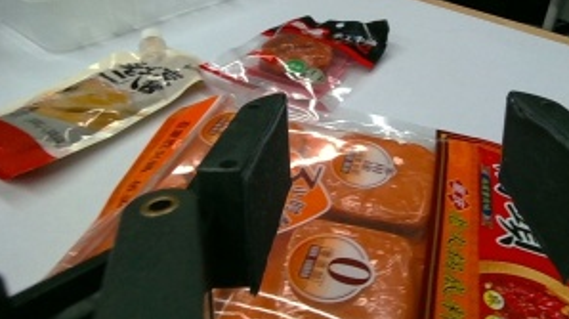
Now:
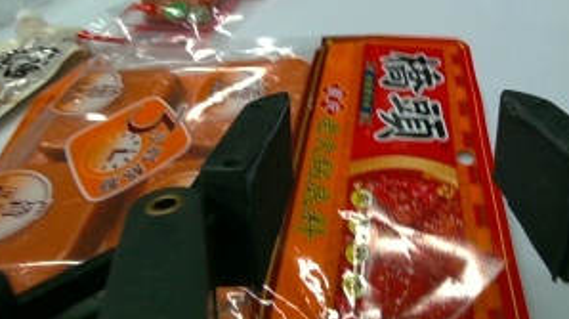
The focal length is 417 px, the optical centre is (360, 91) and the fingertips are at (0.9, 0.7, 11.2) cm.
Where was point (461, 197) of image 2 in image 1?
out of view
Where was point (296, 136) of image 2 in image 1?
[432, 225]
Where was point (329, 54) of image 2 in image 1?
[450, 149]
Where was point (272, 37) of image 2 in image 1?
[384, 116]
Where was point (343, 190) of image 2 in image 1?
[476, 286]
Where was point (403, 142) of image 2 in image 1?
[524, 252]
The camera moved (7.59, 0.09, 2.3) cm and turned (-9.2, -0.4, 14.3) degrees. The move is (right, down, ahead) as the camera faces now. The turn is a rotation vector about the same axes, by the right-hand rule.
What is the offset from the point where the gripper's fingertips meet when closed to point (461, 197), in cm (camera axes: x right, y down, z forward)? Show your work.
Match in image 1: out of view, so can't triangulate
Estimated depth ≈ 16.6 cm
Right of the camera = (x - centre x) * depth / focal length = (461 - 360) * 16.6 / 417 = 4.0 cm
Down from the camera = (y - centre y) * depth / focal length = (197 - 91) * 16.6 / 417 = 4.2 cm
From the fingertips = (right, down, depth) - fingertips = (4.0, 4.2, 16.6) - (0.9, 0.7, 11.2) = (3.1, 3.5, 5.4) cm
Between the fingers? no
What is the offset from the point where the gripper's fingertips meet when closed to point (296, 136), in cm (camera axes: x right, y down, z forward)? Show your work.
Match in image 1: (432, 225)
Lens distortion: small
Without the rotation = (432, 225) rotated by (9.2, 0.4, -14.3) degrees = (454, 134)
Shift in x = 454 - 296 = 158 px
Pixels from centre = 454 - 360 = 94 px
Depth = (focal length * move right - pixels from centre * move ahead) / shift = (417 * 7.59 - 94 * 2.3) / 158 = (3165.03 - 216.2) / 158 = 2948.83 / 158 = 18.7 cm
Right of the camera = (x - centre x) * depth / focal length = (296 - 360) * 18.7 / 417 = -2.9 cm
Down from the camera = (y - centre y) * depth / focal length = (136 - 91) * 18.7 / 417 = 2.0 cm
From the fingertips = (right, down, depth) - fingertips = (-2.9, 2.0, 18.7) - (0.9, 0.7, 11.2) = (-3.8, 1.3, 7.5) cm
Between the fingers? no
